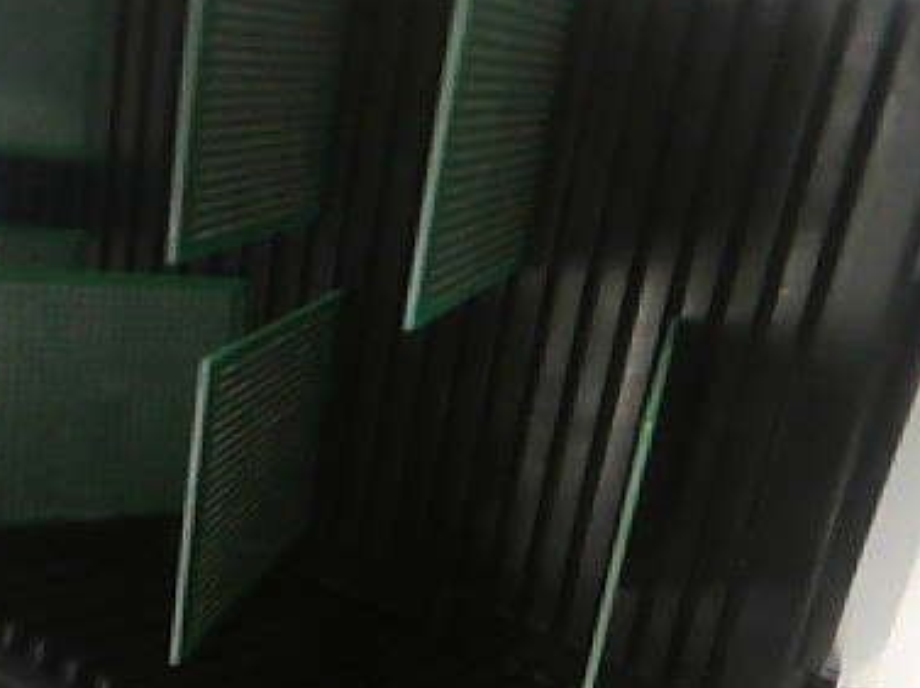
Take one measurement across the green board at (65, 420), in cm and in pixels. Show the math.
Actual span ≈ 5.9 cm
Edge pixels: (65, 274), (65, 520)
Span in pixels = 520 − 274 = 246 px
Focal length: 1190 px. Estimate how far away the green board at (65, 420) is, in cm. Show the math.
Distance = focal length × actual span / span in pixels = 1190 × 5.9 / 246 = 28.5 cm
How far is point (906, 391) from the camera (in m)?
0.228
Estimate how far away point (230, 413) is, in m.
0.222
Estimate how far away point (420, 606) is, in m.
0.283
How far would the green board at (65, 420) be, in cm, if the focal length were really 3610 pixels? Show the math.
Distance = focal length × actual span / span in pixels = 3610 × 5.9 / 246 = 86.6 cm
